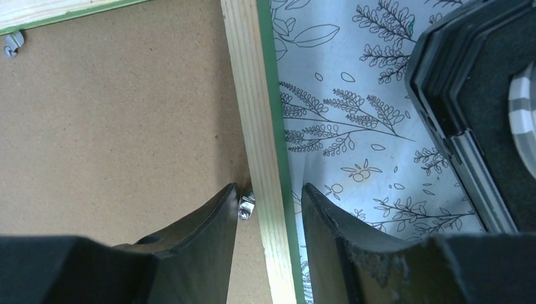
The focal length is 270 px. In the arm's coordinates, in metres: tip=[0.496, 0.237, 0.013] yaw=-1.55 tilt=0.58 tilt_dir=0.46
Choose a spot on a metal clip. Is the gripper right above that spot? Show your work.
Metal clip: at (14, 38)
Spot straight below the gripper: (269, 188)
Error right in the picture ~ -0.156 m
Error up in the picture ~ 0.079 m
Picture right, in the arm's axes = (cos(yaw), sin(yaw)) = (cos(-1.55), sin(-1.55)) = (0.021, -1.000)
Picture up, in the arm's axes = (-sin(yaw), cos(yaw)) = (1.000, 0.021)
Move = error right * picture right + error up * picture up = -0.156 * (0.021, -1.000) + 0.079 * (1.000, 0.021) = (0.076, 0.158) m
Goal = tip + move = (0.496, 0.237) + (0.076, 0.158) = (0.572, 0.395) m
Distance to move = sqrt(0.076**2 + 0.158**2) = 0.175 m
Lined up (within 0.02 m)? 0.175 >= 0.02, so no
